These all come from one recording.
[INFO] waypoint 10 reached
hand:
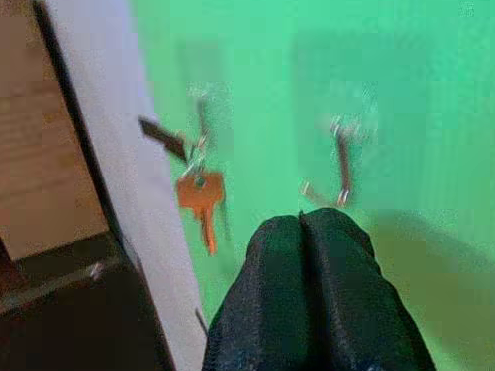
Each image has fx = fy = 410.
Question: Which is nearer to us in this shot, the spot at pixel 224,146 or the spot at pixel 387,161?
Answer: the spot at pixel 387,161

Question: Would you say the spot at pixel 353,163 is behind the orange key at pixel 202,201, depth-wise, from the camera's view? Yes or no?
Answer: no

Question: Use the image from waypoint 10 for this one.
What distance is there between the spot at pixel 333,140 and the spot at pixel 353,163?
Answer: around 10 millimeters

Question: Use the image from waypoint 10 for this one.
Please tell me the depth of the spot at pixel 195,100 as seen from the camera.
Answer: around 216 millimeters

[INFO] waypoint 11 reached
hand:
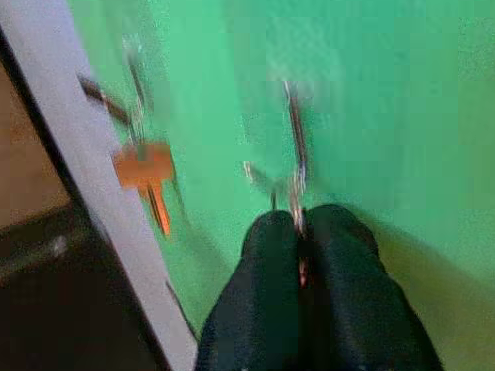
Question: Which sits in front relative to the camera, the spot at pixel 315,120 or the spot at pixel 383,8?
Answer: the spot at pixel 383,8

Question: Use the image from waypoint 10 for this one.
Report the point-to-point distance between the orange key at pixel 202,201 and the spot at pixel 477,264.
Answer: around 146 millimeters

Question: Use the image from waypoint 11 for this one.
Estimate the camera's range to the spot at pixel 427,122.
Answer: around 71 millimeters

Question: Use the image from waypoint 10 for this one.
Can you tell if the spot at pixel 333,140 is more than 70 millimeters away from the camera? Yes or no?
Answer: yes

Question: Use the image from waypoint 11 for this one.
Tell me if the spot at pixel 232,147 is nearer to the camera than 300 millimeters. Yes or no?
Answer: yes

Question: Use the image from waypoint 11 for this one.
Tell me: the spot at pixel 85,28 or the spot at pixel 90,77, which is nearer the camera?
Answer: the spot at pixel 85,28

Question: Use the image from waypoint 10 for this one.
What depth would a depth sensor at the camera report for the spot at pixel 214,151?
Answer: around 216 millimeters

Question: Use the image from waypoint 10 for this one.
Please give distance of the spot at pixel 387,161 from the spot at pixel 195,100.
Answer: around 133 millimeters

